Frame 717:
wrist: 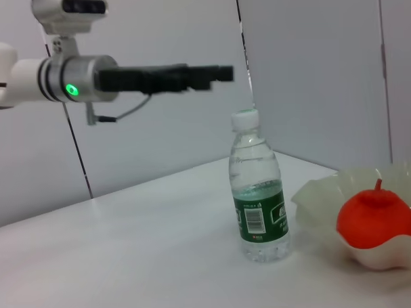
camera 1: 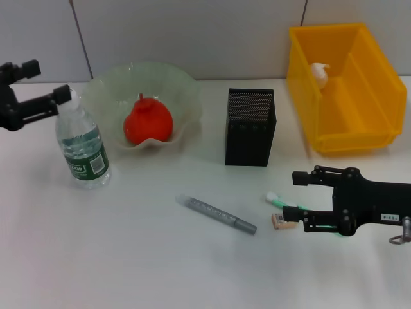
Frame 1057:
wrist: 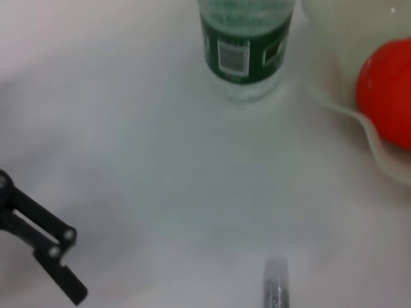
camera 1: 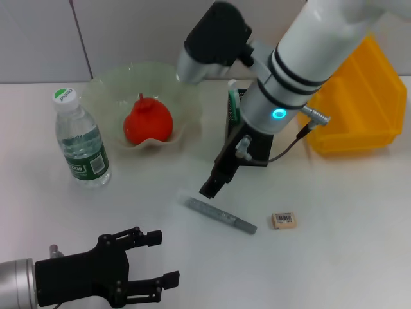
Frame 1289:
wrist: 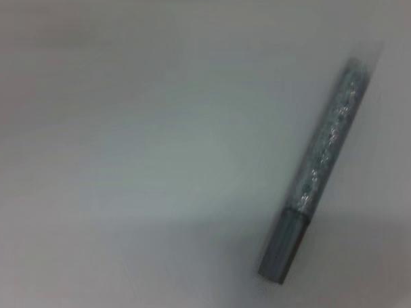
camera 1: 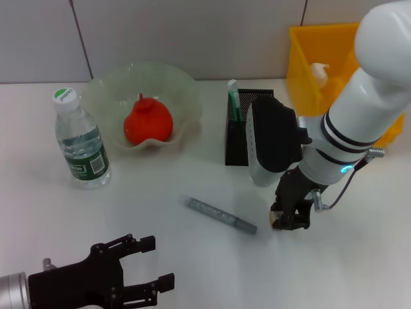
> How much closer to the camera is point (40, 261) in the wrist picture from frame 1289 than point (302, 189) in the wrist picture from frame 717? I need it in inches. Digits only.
13.3
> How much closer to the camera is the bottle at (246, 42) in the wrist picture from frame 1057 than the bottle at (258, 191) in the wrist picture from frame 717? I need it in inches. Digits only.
8.2
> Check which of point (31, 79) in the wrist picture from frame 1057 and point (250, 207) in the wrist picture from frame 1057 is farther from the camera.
point (31, 79) in the wrist picture from frame 1057
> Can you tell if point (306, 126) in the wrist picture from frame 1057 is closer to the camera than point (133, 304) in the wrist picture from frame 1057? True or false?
false
